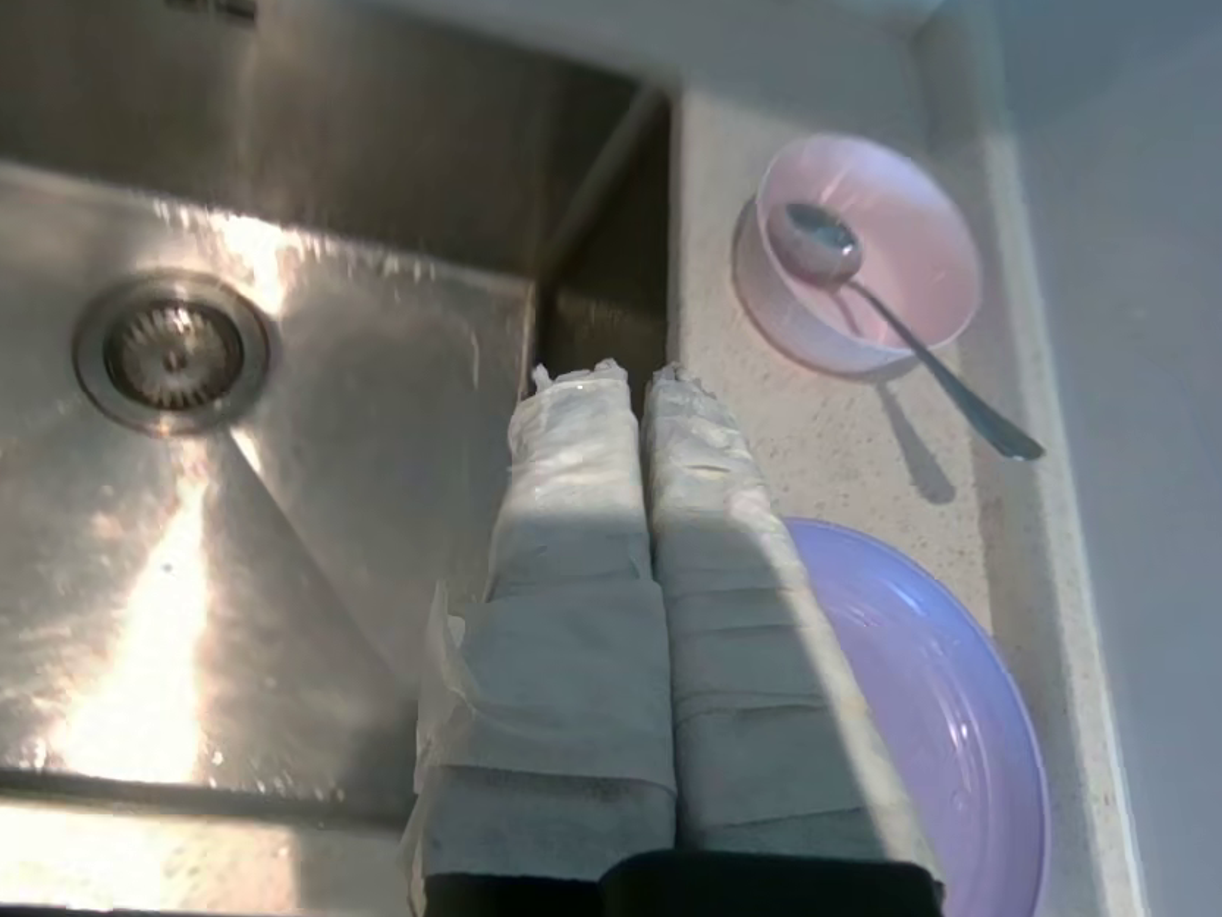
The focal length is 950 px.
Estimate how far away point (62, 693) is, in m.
0.528
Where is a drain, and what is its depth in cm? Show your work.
Location: (173, 342)
Edge pixels: (79, 380), (263, 328)
Size in the image = sqrt((263 - 79)^2 + (380 - 328)^2) = 191 px
True size: about 12.2 cm
Distance = focal length * true size / size in the image = 950 * 12.2 / 191 = 60.7 cm
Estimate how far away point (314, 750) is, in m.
0.546
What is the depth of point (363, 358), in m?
0.678
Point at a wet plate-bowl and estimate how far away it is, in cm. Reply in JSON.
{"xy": [929, 672], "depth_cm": 40.1}
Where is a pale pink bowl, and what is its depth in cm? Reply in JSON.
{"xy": [838, 173], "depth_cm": 51.1}
